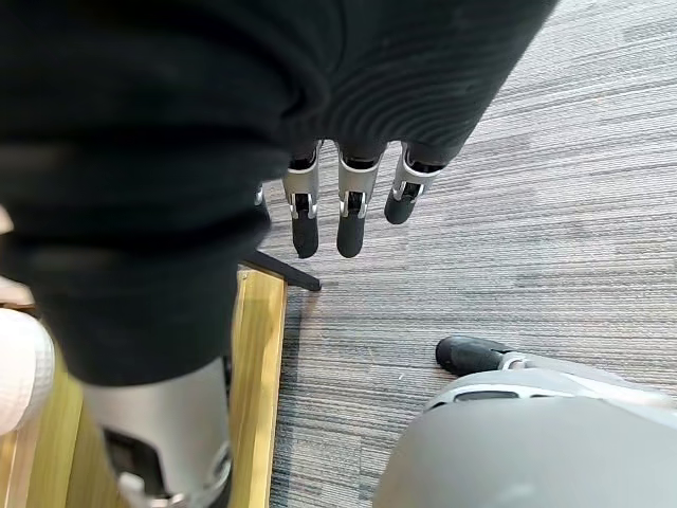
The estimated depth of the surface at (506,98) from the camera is 58.9 centimeters.
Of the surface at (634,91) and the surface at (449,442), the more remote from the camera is the surface at (634,91).
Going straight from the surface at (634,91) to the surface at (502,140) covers 20.0 centimeters.
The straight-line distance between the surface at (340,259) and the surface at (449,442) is 55.4 centimeters.
